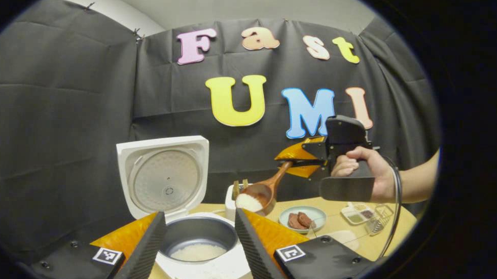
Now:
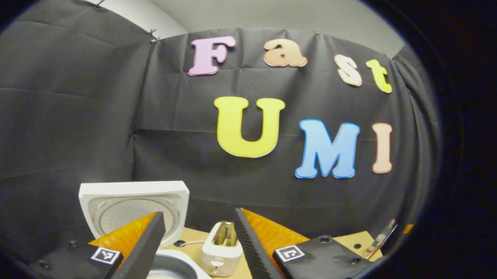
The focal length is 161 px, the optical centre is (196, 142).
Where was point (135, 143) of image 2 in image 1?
[136, 131]
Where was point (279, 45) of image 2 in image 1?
[254, 32]
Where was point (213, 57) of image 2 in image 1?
[198, 47]
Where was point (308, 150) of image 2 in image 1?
[293, 114]
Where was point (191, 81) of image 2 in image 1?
[181, 69]
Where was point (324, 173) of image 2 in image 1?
[312, 133]
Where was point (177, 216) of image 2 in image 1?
[201, 169]
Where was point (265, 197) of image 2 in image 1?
[265, 160]
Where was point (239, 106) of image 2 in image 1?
[228, 84]
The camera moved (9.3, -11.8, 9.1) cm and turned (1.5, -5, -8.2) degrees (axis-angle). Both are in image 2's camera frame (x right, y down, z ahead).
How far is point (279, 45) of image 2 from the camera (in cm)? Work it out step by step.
In image 1: (254, 32)
Lens distortion: too large to triangulate
Depth by eye ≈ 70.8 cm
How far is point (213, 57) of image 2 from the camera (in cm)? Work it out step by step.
In image 1: (198, 47)
Lens distortion: too large to triangulate
Depth by eye ≈ 86.9 cm
